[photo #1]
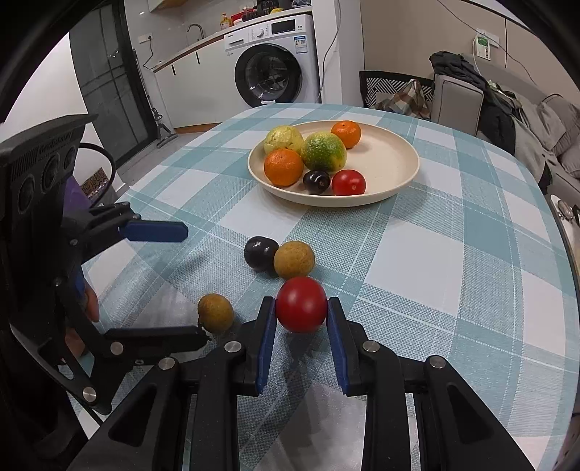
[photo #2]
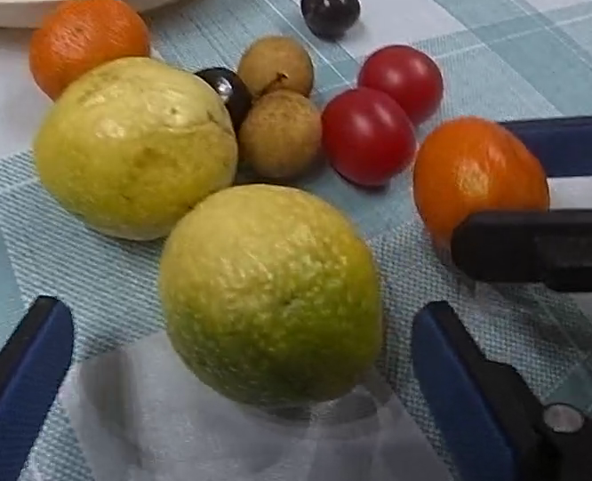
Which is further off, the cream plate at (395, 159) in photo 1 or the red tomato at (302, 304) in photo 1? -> cream plate
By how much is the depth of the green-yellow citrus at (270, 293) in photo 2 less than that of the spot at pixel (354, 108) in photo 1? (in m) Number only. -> 0.313
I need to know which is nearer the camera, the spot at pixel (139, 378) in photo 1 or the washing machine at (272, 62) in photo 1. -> spot at pixel (139, 378) in photo 1
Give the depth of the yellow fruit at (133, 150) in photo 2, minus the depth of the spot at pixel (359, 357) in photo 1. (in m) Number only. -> 0.041
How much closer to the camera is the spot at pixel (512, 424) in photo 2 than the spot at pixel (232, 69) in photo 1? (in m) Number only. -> 1.024
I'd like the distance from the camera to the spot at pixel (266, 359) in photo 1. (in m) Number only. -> 0.081
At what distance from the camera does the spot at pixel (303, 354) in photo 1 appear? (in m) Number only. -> 0.127
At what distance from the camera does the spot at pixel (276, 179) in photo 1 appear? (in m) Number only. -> 0.213
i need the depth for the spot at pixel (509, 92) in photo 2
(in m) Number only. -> 0.228
